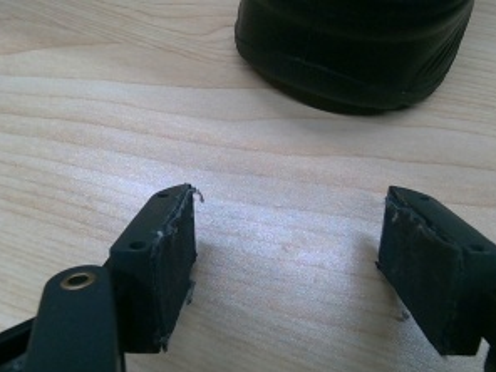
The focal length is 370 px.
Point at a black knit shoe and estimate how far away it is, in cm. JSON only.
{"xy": [357, 54], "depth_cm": 11.6}
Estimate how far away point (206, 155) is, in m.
0.126
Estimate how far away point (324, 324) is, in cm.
9.9
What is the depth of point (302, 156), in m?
0.126
